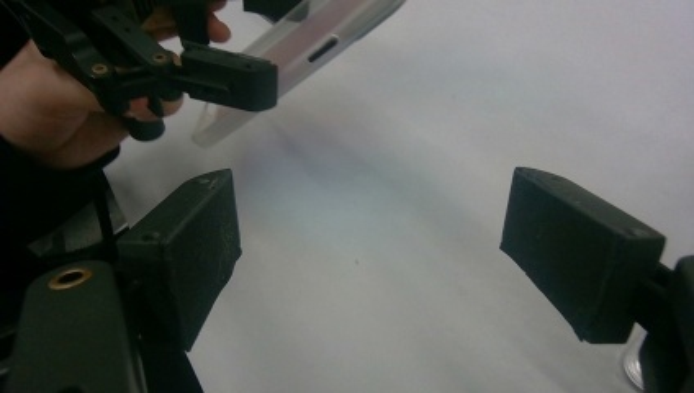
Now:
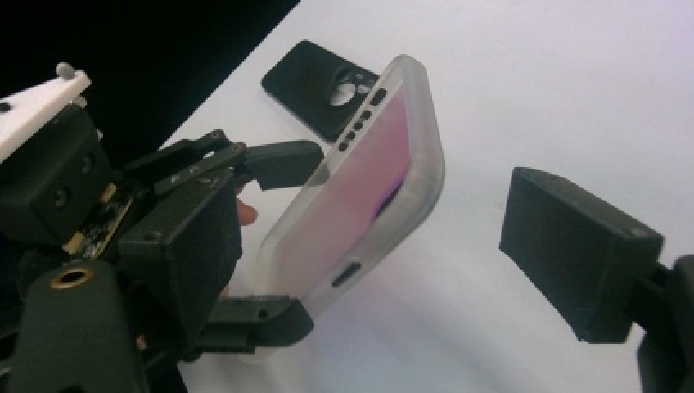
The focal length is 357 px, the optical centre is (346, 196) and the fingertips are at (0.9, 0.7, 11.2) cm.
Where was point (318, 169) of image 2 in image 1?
[298, 6]
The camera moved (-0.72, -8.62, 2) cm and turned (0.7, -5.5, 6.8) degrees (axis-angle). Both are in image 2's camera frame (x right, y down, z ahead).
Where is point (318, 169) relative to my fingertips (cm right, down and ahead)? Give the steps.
Match in image 1: (298, 6)
Lens distortion: small
With the camera's turn undone = (298, 6) rotated by (-0.7, 5.5, -6.8) degrees = (311, 18)
Disparity in y = 18 − 169 = -151 px
Pixels from centre = 18 − 196 = -178 px
Depth = (focal length × move down − pixels from centre × move ahead) / disparity = (357 × (-8.62) − (-178) × 2) / (-151) = (-3077.34 − (-356)) / (-151) = -2721.34 / (-151) = 18.0 cm
Right of the camera = (x − centre x) × depth / focal length = (318 − 346) × 18.0 / 357 = -1.4 cm
Down from the camera = (y − centre y) × depth / focal length = (169 − 196) × 18.0 / 357 = -1.4 cm
Offset = (right, down, depth) − fingertips = (-1.4, -1.4, 18.0) − (0.9, 0.7, 11.2) = (-2.3, -2.1, 6.8) cm
Between the fingers? no
